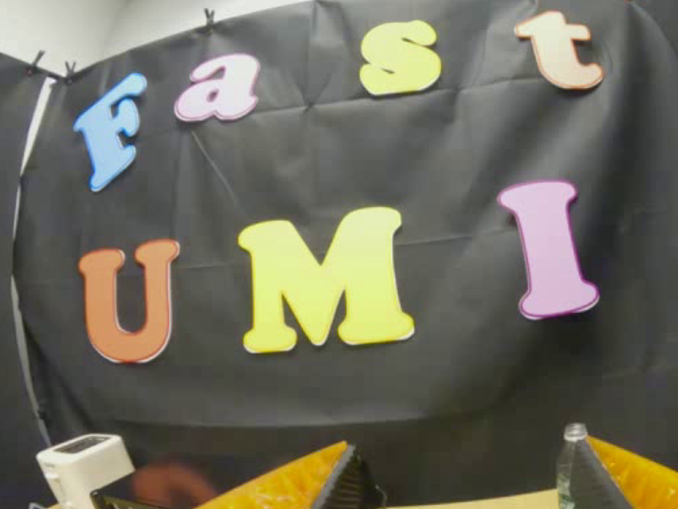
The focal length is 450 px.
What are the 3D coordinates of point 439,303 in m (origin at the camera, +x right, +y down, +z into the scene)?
(0.193, 0.110, 0.825)

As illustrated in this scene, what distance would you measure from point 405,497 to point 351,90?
103.6 cm

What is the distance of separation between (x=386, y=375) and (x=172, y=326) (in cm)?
49.9

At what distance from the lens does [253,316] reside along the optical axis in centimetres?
90.5

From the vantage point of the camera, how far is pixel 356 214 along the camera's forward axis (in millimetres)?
911

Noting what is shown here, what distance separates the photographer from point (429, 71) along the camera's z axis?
0.954 metres

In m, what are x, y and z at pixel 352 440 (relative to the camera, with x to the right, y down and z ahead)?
(0.009, 0.414, 0.792)

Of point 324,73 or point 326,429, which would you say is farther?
point 324,73

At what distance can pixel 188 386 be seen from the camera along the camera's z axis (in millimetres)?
893

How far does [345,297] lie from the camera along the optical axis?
2.866 feet

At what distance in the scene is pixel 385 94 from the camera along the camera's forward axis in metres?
0.964

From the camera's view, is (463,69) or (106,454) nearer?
(106,454)

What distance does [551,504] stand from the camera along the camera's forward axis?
584 millimetres

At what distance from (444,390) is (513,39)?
0.972 metres

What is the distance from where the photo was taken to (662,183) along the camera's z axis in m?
0.743

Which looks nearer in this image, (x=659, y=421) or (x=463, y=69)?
(x=659, y=421)

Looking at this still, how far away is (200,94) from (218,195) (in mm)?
345

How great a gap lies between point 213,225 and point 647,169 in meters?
0.996

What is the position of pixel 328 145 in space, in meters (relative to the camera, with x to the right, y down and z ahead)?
(-0.034, -0.280, 0.968)

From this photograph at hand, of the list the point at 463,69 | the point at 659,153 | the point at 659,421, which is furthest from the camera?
the point at 463,69

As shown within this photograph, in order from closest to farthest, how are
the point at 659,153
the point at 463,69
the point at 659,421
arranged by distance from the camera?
the point at 659,421
the point at 659,153
the point at 463,69

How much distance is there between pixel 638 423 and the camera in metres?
0.662

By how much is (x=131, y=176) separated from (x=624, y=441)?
1.340 meters
